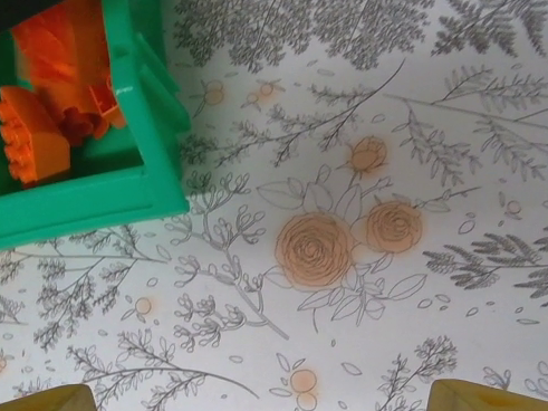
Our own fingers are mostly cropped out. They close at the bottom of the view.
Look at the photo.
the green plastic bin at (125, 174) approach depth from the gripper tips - 12.6 cm
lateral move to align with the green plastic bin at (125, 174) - 6.1 cm to the left
